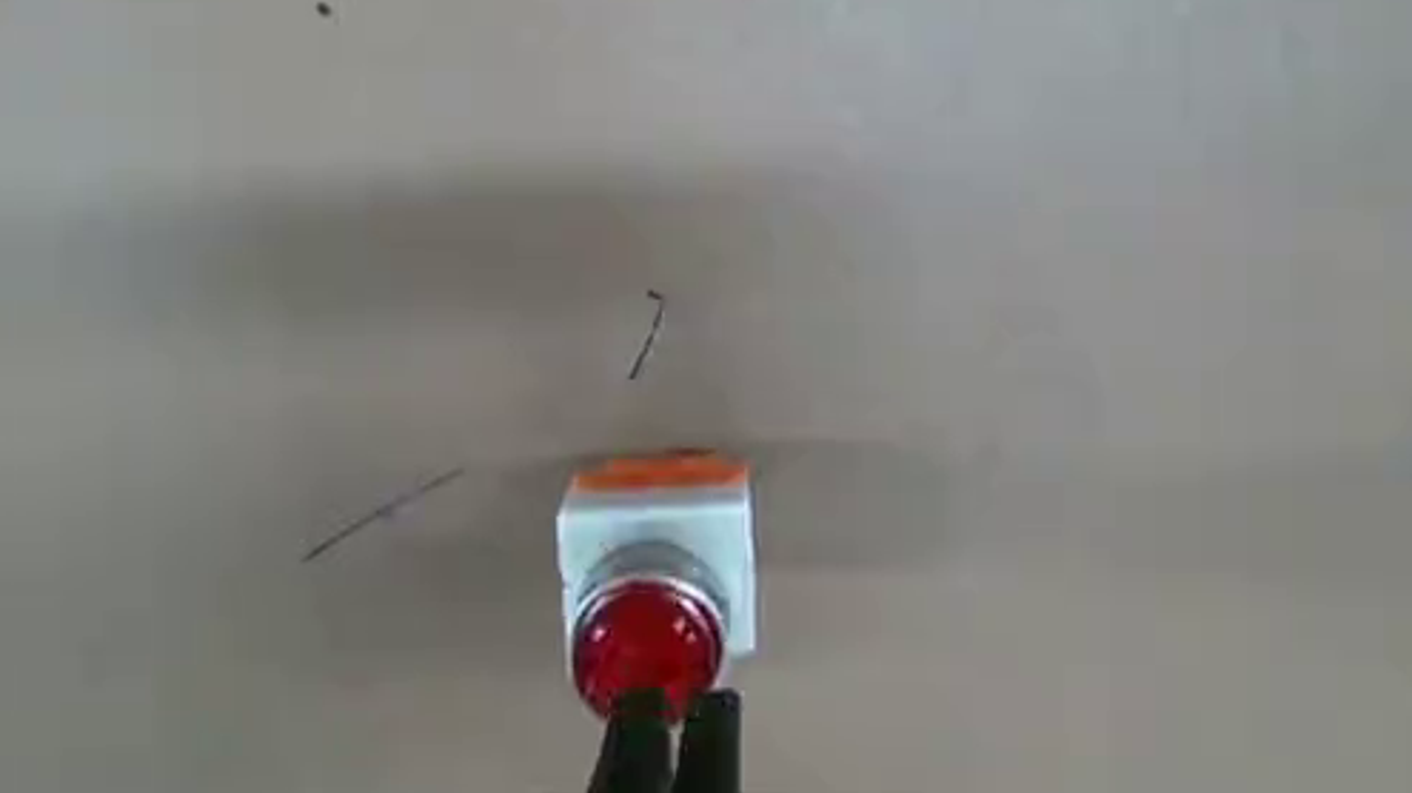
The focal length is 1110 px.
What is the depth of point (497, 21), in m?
0.234
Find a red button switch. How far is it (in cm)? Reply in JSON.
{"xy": [646, 637], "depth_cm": 17.9}
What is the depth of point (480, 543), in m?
0.256
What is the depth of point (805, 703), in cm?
26.5
